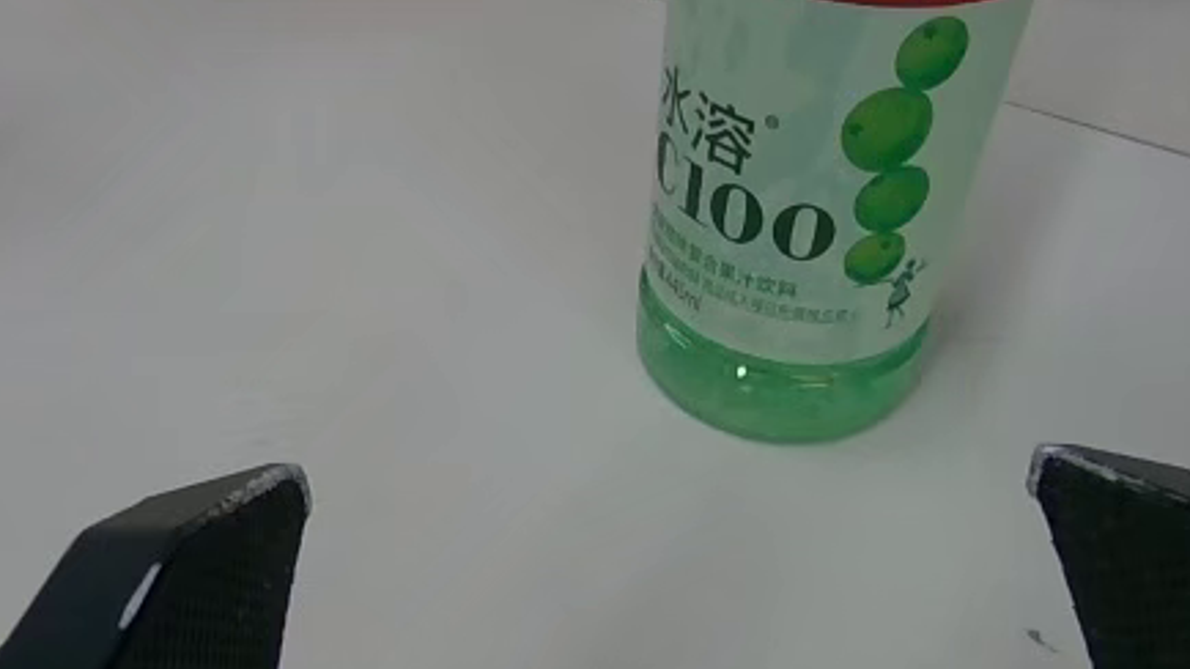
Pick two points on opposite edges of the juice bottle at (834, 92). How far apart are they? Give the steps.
Actual span ≈ 5.7 cm
Endpoints: (661, 78), (997, 106)
Apparent span = sqrt((997 - 661)^2 + (106 - 78)^2) = 337 px
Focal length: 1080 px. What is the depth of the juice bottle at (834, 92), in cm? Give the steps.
Depth = focal length * actual span / apparent span = 1080 * 5.7 / 337 = 18.3 cm
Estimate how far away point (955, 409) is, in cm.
23.0
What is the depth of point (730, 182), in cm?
19.0
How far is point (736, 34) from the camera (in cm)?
17.3
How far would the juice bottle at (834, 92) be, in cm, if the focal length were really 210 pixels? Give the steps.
Depth = focal length * actual span / apparent span = 210 * 5.7 / 337 = 3.6 cm
